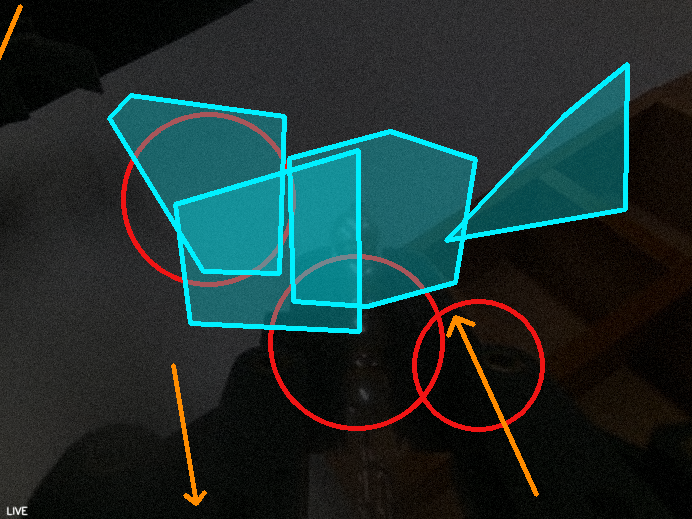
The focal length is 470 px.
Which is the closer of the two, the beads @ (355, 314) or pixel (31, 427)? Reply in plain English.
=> The beads @ (355, 314) is closest.
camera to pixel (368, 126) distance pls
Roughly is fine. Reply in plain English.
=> Roughly 30 cm.
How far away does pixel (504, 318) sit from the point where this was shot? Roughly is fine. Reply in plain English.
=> Pixel (504, 318) sits about 21 cm away.
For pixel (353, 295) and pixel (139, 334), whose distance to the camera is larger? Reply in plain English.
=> Pixel (139, 334) is further away.
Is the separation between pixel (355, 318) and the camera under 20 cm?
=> yes
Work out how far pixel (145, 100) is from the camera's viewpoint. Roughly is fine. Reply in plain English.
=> Approximately 37 cm.
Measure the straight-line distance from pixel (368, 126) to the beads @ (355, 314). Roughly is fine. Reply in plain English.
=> Just about 23 cm.
